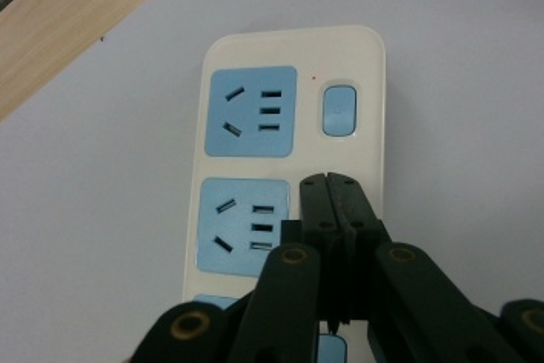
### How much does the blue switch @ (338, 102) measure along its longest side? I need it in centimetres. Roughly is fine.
approximately 2 cm

